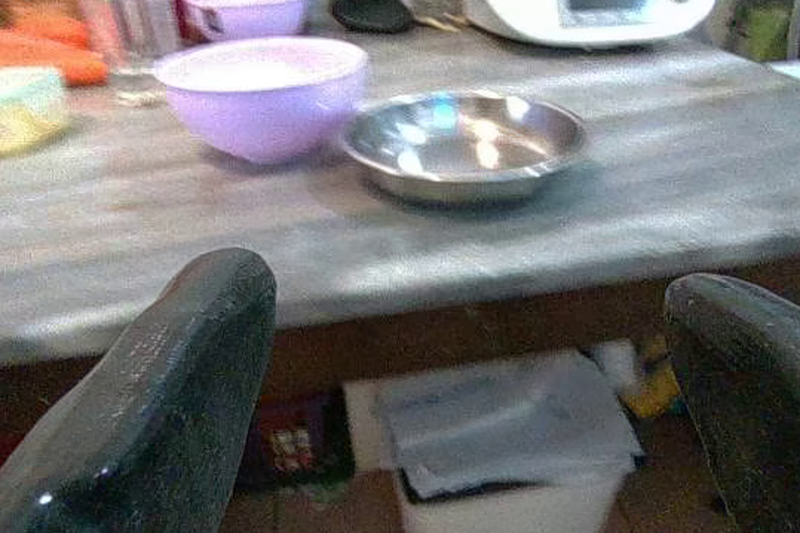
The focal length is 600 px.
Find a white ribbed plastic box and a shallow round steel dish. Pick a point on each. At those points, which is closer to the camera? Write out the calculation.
White ribbed plastic box: pixel (497, 530), depth ≈ 85.1 cm
Shallow round steel dish: pixel (443, 147), depth ≈ 42.5 cm
Comparison: 42.5 < 85.1
Answer: shallow round steel dish
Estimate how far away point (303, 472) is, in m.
1.044
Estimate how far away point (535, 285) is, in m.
0.313
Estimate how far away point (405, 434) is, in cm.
78.8
